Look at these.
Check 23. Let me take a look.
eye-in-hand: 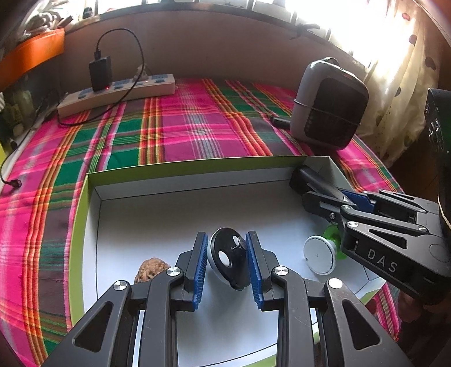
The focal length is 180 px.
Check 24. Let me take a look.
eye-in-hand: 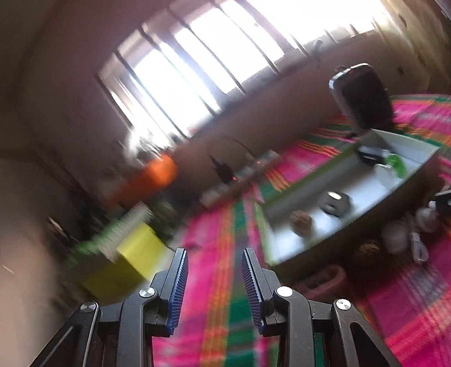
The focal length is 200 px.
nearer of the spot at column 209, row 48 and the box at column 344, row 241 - The box at column 344, row 241
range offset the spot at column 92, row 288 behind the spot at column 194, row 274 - 10.8 cm
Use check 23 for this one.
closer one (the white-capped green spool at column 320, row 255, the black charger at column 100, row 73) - The white-capped green spool
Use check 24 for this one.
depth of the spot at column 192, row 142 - 70.3 cm
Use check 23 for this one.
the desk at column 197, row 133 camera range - 22.2 cm
